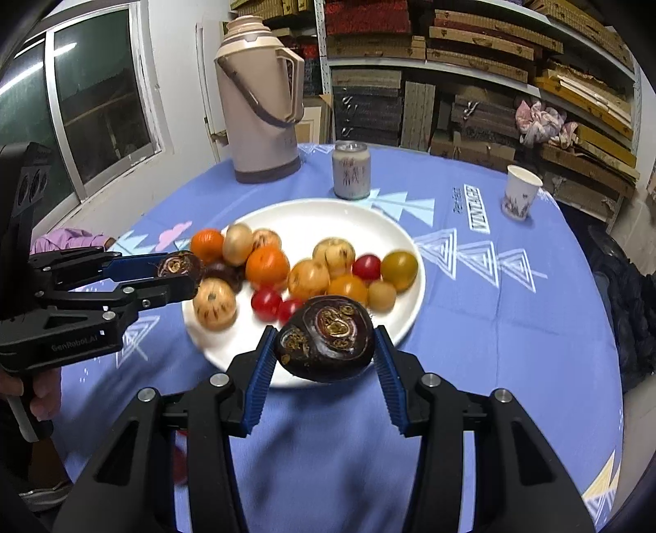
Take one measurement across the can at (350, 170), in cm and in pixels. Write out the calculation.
True size ≈ 6.4 cm
Edge pixels: (332, 170), (371, 170)
Apparent size = 371 − 332 = 39 px
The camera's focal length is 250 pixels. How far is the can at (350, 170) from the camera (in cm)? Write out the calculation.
Depth = focal length × true size / apparent size = 250 × 6.4 / 39 = 41.0 cm
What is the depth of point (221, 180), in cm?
54.6
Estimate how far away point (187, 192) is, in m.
0.51
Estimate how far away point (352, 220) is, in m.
0.33
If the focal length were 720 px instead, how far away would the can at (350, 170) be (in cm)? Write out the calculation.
Depth = focal length × true size / apparent size = 720 × 6.4 / 39 = 118.2 cm
